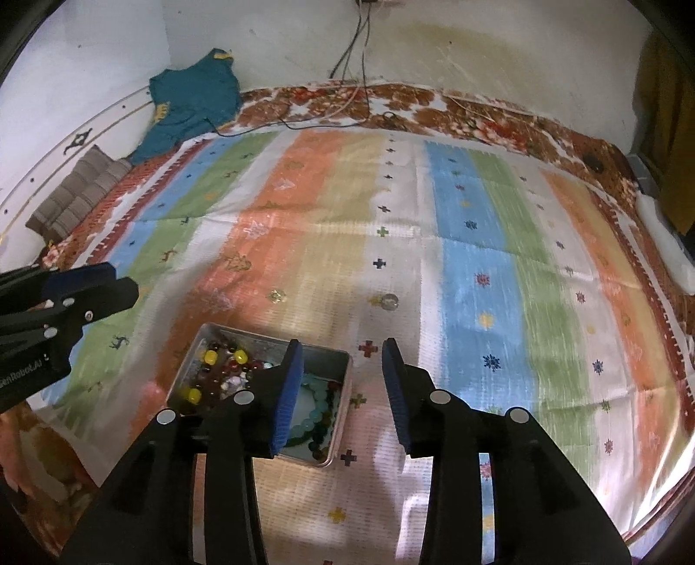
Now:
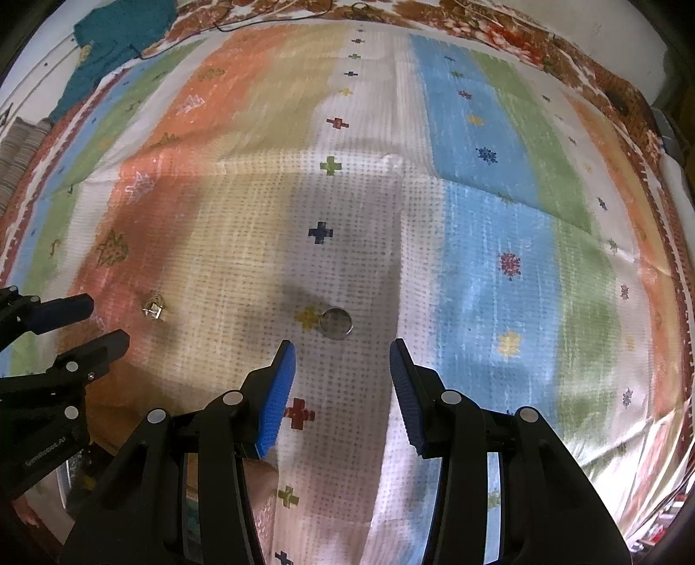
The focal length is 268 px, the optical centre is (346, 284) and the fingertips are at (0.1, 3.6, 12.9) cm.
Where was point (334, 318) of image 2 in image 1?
[388, 300]
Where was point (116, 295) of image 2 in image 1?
[243, 287]
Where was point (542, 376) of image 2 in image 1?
[514, 340]
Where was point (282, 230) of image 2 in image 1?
[358, 261]
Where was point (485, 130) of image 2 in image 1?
[471, 209]
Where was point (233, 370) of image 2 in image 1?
[330, 327]
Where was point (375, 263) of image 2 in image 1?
[408, 277]
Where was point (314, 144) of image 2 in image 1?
[373, 219]
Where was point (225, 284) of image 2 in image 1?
[326, 285]
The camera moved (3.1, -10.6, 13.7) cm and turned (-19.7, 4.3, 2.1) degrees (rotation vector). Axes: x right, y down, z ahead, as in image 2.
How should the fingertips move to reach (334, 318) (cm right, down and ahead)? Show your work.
In image 1: (388, 300)
Lens distortion: small
Corrected for the turn = (388, 300) rotated by (19.7, -4.3, -2.1) degrees = (368, 205)
Shift in y = 205 − 318 = -113 px
Pixels from centre = 205 − 284 = -79 px
Depth = (focal length × move down − pixels from centre × move ahead) / shift = (268 × (-10.6) − (-79) × 13.7) / (-113) = (-2840.8 − (-1082.3)) / (-113) = -1758.5 / (-113) = 15.6 cm
Right of the camera = (x − centre x) × depth / focal length = (334 − 346) × 15.6 / 268 = -0.7 cm
Down from the camera = (y − centre y) × depth / focal length = (318 − 284) × 15.6 / 268 = 2.0 cm
Offset = (right, down, depth) − fingertips = (-0.7, 2.0, 15.6) − (0.1, 3.6, 12.9) = (-0.8, -1.6, 2.7) cm
Between the fingers? no
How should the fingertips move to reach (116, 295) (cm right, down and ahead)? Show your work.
In image 1: (243, 287)
Lens distortion: large, but it has little effect on this depth
Corrected for the turn = (243, 287) rotated by (19.7, -4.3, -2.1) degrees = (211, 195)
Shift in y = 195 − 295 = -100 px
Pixels from centre = 195 − 284 = -89 px
Depth = (focal length × move down − pixels from centre × move ahead) / shift = (268 × (-10.6) − (-89) × 13.7) / (-100) = (-2840.8 − (-1219.3)) / (-100) = -1621.5 / (-100) = 16.2 cm
Right of the camera ≈ -19.3 cm
Down from the camera ≈ 1.0 cm
Offset = (right, down, depth) − fingertips = (-19.3, 1.0, 16.2) − (0.1, 3.6, 12.9) = (-19.4, -2.6, 3.3) cm
Between the fingers? no
